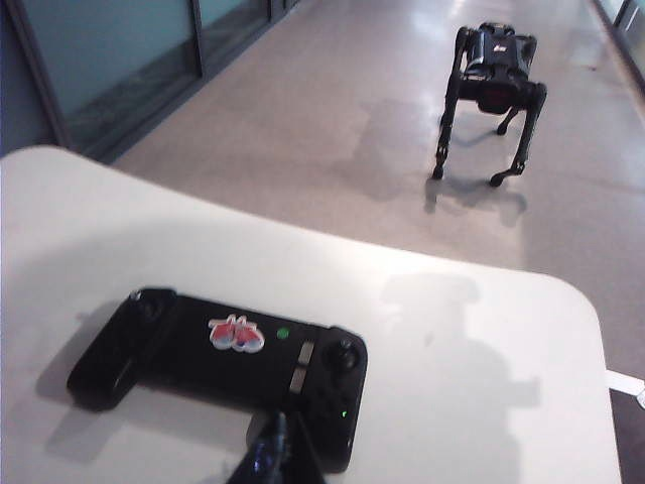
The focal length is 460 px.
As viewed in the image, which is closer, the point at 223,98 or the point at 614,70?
the point at 223,98

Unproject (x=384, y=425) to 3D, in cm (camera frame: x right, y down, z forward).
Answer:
(4.4, 14.6, 36.4)

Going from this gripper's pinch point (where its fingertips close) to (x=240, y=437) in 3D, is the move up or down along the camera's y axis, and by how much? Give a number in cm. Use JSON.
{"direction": "down", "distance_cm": 11.3}

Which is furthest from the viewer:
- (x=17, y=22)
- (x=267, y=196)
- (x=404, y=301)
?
(x=267, y=196)

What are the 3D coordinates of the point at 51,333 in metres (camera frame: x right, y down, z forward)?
(-0.243, 0.081, 0.404)

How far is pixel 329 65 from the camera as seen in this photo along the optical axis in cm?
255.4

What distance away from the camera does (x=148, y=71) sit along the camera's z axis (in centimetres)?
186.5

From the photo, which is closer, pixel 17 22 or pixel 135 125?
pixel 17 22

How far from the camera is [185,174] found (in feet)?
5.700

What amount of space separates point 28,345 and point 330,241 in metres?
0.299

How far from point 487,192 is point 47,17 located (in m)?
1.569

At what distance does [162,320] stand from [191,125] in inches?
69.66

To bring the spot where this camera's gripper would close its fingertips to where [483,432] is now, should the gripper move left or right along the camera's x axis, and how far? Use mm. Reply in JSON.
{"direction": "right", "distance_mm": 131}

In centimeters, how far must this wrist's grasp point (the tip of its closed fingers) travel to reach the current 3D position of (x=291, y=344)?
29.0

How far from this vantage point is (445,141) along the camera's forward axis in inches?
61.55

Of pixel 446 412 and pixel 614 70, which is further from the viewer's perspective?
pixel 614 70

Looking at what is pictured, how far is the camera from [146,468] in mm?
330

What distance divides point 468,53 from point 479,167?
446 millimetres

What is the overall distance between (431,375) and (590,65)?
3061 millimetres

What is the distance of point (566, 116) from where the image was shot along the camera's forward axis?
2283 millimetres

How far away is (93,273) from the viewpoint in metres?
0.457

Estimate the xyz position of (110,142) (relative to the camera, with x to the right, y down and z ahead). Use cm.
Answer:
(-83.0, -37.2, 175.3)

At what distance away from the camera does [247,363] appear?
1.195ft

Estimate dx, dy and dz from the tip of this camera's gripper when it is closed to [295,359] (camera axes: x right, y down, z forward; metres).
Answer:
(-0.017, 0.059, 0.274)

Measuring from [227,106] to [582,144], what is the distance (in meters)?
1.633

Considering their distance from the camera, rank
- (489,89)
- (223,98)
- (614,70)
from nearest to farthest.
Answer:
(489,89) → (223,98) → (614,70)

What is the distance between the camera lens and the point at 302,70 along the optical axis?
2.488m
